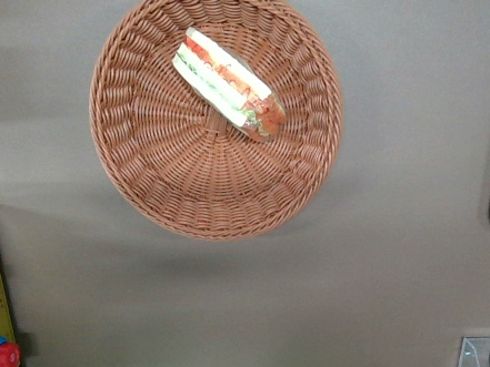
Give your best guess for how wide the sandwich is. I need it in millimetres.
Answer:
~51 mm
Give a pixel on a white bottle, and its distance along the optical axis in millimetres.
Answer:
I don't see any white bottle in this image.
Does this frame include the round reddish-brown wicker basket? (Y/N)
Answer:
Y
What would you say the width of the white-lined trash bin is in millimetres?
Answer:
I can't answer that: there isn't a white-lined trash bin in the photo.
